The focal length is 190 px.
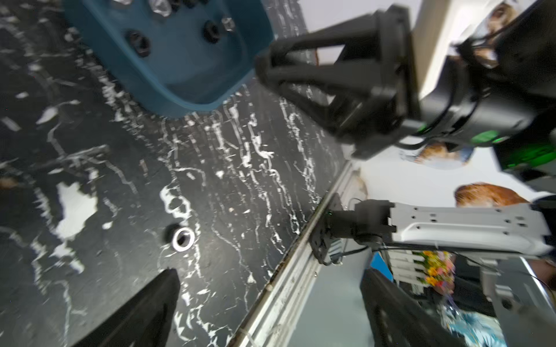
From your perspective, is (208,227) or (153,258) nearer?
(153,258)

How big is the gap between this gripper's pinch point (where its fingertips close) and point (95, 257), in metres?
0.17

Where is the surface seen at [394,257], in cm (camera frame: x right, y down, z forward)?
(51.3, 34.6, 81.1)

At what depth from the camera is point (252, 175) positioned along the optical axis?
1.050 ft

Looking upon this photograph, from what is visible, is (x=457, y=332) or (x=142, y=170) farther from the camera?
(x=457, y=332)

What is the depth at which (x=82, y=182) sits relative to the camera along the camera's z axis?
0.541 feet

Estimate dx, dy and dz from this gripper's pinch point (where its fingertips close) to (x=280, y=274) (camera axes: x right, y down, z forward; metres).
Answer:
(0.015, 0.121, 0.243)

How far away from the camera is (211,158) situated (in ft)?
0.87

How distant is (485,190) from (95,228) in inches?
33.19

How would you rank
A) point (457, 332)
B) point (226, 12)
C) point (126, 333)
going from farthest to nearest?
point (457, 332) > point (226, 12) > point (126, 333)

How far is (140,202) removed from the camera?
0.20 meters

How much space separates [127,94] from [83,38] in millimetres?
50

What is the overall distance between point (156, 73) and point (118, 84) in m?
0.04

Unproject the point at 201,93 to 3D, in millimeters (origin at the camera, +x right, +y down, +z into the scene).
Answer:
(-96, -97, 263)

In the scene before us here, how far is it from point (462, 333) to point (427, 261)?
0.73 m

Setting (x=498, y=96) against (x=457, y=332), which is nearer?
(x=498, y=96)

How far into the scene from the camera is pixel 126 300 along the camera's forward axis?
0.578 feet

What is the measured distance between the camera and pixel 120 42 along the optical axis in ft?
0.47

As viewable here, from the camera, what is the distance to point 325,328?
1.394 ft

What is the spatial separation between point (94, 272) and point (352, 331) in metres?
0.61

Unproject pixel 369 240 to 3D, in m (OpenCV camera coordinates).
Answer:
(0.208, 0.143, 0.416)

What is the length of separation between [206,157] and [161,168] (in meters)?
0.06

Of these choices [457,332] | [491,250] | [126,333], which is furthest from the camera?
[457,332]

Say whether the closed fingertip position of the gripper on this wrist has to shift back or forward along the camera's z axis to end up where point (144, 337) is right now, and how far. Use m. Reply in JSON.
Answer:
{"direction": "back", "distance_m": 0.019}

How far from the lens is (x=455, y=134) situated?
0.18 metres

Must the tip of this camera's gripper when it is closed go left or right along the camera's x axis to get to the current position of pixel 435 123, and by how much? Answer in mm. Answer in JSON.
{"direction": "right", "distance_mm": 144}

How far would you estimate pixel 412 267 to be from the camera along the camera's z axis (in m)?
0.78
